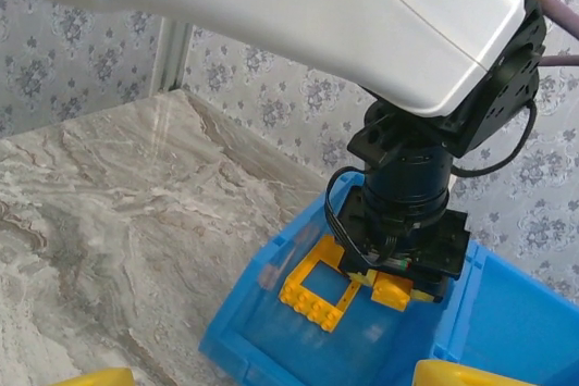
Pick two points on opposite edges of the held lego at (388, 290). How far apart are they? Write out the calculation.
Actual span: about 3.2 cm
Edges: (373, 286), (410, 297)
Span in the image = sqrt((410 - 373)^2 + (297 - 286)^2) = 39 px
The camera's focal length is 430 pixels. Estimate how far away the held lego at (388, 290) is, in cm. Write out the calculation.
Depth = focal length * actual span / span in the image = 430 * 3.2 / 39 = 35.3 cm
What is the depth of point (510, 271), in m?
0.410
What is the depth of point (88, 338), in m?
0.342
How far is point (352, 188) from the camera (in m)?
0.376
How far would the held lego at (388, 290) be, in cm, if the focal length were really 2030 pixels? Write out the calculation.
Depth = focal length * actual span / span in the image = 2030 * 3.2 / 39 = 166.6 cm
